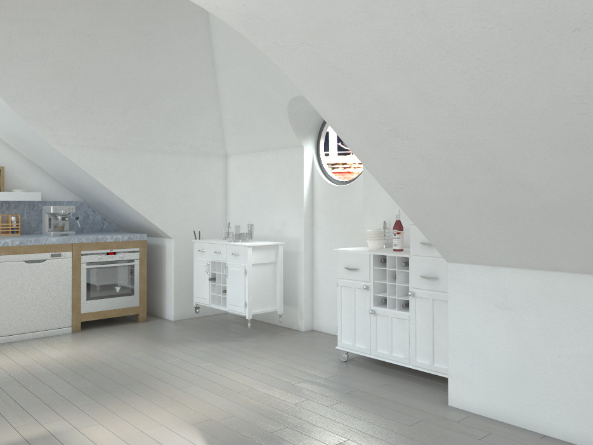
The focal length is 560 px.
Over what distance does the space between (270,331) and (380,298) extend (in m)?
1.71

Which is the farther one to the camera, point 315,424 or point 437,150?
point 315,424

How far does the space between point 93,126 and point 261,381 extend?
3064mm

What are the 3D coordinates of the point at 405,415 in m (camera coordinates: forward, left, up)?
(3.46, -0.66, -1.17)

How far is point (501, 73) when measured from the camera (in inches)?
80.8

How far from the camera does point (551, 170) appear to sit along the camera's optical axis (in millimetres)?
2382

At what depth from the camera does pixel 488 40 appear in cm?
195

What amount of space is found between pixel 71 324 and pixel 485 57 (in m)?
5.01

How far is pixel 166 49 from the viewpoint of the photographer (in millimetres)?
4984

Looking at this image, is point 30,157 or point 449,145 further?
point 30,157

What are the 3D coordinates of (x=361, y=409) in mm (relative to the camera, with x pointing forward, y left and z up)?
(3556, -404, -1165)

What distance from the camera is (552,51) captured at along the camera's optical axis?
187 cm

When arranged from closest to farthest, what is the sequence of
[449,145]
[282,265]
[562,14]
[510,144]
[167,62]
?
[562,14] → [510,144] → [449,145] → [167,62] → [282,265]

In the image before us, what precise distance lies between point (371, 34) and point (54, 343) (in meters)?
4.44

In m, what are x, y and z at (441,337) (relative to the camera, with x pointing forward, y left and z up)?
(3.90, -1.00, -0.79)

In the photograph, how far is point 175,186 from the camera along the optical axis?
6283 millimetres

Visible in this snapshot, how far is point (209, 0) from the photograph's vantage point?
247 cm

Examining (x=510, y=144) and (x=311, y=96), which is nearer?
(x=510, y=144)

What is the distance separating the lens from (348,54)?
2352 millimetres

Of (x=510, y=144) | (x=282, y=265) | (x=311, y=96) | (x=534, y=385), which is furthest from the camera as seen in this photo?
(x=282, y=265)

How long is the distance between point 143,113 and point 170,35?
105cm

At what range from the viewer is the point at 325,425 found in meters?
3.31

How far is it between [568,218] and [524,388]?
1.15 meters
